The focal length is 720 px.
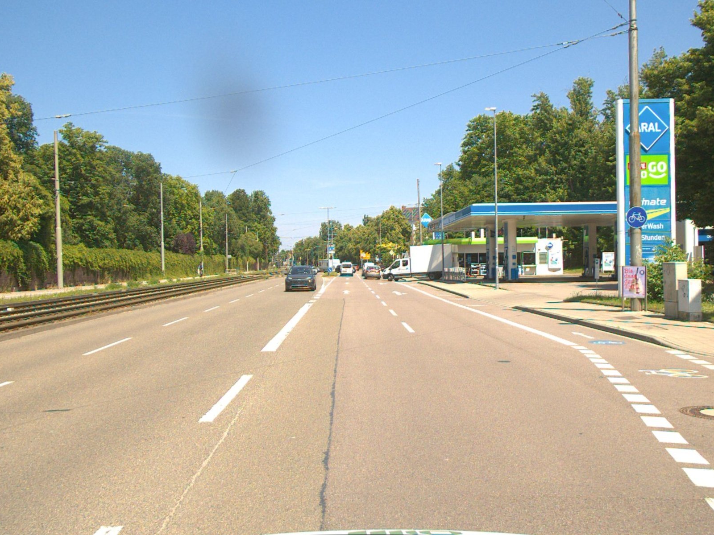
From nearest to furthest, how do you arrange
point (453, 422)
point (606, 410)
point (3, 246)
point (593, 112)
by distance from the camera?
point (453, 422) < point (606, 410) < point (3, 246) < point (593, 112)

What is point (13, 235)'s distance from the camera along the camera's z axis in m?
45.0

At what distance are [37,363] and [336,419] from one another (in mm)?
7142

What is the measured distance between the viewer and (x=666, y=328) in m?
16.0

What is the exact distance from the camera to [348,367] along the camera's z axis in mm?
10630

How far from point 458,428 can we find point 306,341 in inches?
315

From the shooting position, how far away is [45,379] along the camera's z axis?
10003 millimetres

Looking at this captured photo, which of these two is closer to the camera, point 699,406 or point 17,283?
point 699,406

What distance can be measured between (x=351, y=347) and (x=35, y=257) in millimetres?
40098

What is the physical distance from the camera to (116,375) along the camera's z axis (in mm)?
10184

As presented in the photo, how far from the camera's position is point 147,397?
833cm

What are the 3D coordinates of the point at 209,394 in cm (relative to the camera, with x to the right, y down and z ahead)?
(-173, 142, 848)

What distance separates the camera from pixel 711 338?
14.4 m

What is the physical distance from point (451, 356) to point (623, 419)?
5.15m

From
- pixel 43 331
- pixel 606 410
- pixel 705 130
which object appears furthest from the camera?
pixel 705 130

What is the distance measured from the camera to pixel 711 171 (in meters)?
35.8

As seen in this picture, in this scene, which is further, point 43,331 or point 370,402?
point 43,331

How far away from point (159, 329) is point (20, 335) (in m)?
3.25

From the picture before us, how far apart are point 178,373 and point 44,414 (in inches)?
113

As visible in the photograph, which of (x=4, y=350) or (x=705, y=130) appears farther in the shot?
(x=705, y=130)

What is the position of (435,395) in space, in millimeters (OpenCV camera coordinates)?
(915, 1417, 8353)

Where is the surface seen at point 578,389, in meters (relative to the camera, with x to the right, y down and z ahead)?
(2.74, 1.45, 8.90)

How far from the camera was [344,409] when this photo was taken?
7.35 m
